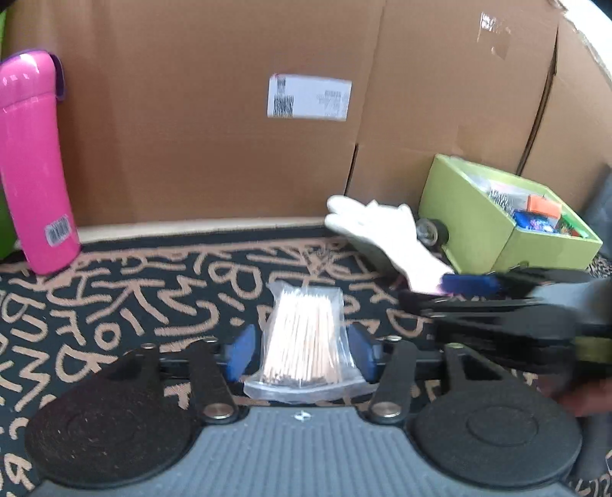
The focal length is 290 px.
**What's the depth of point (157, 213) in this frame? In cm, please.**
approximately 26.7 cm

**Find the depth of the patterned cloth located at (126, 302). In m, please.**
approximately 0.183 m

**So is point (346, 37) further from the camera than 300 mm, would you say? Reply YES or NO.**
NO

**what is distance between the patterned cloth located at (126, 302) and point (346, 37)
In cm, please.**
approximately 29.2 cm

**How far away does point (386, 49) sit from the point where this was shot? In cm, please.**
approximately 21.0 cm

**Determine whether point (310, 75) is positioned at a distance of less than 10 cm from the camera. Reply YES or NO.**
NO

